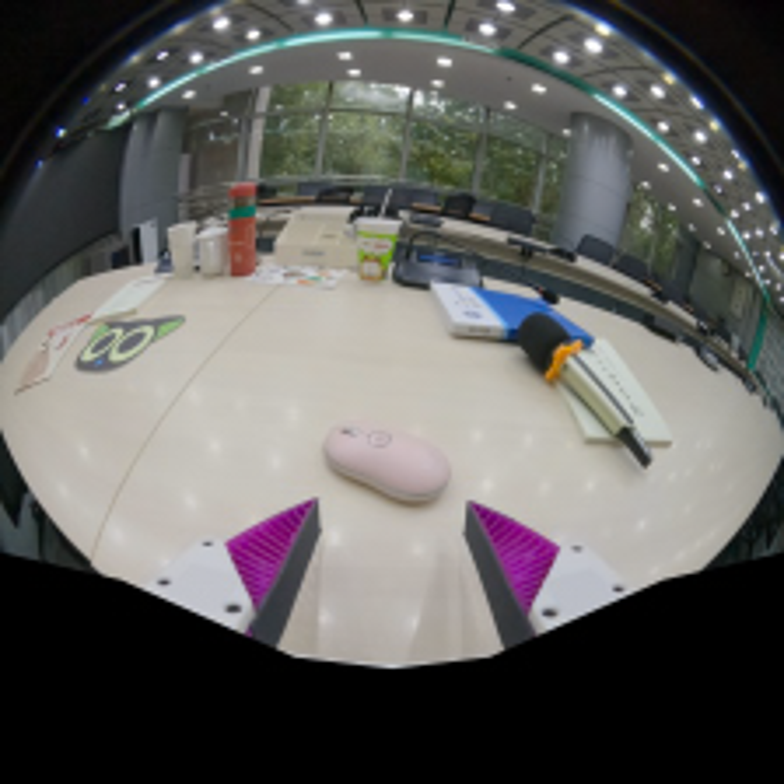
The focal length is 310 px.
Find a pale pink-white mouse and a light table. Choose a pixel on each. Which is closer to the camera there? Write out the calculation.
Pale pink-white mouse: at (386, 463), depth ≈ 22.9 cm
Light table: at (246, 386), depth ≈ 31.5 cm
Depths: 22.9 < 31.5
Closer: pale pink-white mouse
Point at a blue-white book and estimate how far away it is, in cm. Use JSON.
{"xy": [467, 309], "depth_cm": 49.7}
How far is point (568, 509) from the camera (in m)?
0.236
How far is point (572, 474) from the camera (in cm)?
26.9
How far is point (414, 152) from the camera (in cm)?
391.2
